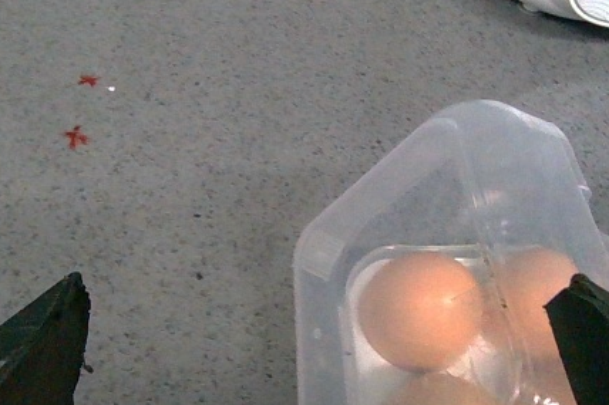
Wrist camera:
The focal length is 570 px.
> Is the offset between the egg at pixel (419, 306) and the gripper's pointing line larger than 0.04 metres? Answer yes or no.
yes
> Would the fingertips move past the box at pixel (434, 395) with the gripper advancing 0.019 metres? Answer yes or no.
no
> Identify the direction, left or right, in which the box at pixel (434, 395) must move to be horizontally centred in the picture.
left
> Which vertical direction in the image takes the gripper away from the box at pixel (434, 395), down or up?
up
